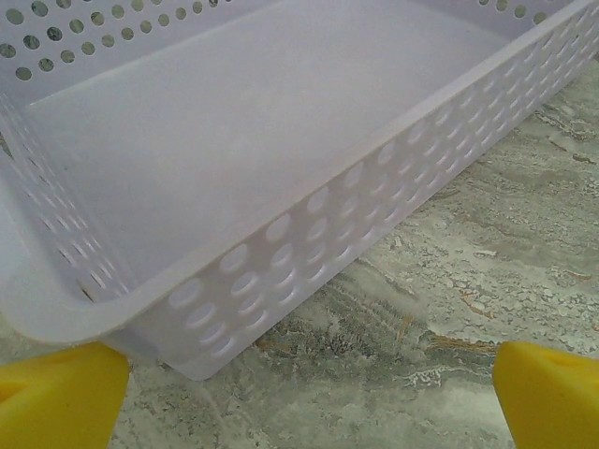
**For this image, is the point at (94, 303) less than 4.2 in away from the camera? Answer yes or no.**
Yes.

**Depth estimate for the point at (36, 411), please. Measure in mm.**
65 mm.

